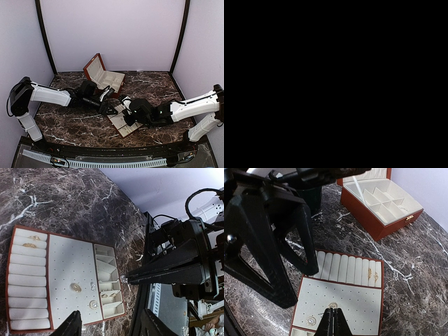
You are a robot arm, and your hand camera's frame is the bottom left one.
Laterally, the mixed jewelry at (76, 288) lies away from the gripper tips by 2 inches to the left.
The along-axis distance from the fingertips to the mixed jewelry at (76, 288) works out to 3 inches.
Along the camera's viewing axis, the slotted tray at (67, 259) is 7 inches out.
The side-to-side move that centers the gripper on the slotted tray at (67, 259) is 3 inches to the left.
